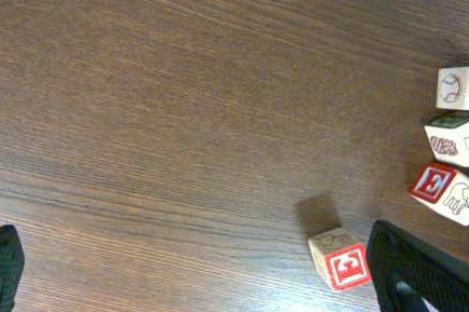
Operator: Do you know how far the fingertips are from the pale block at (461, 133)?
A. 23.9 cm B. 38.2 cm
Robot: A
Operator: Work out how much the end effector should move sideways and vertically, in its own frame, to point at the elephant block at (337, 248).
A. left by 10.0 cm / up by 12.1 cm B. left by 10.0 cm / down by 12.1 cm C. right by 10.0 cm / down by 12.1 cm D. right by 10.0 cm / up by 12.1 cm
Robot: C
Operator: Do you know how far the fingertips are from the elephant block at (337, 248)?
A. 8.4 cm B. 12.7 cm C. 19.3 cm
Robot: C
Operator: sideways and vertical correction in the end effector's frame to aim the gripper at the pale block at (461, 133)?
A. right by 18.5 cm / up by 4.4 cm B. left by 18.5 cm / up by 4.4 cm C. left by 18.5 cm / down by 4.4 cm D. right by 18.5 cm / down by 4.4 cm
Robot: D
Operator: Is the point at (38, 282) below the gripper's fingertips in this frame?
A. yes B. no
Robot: A
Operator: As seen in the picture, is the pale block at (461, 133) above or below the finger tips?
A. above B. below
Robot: A
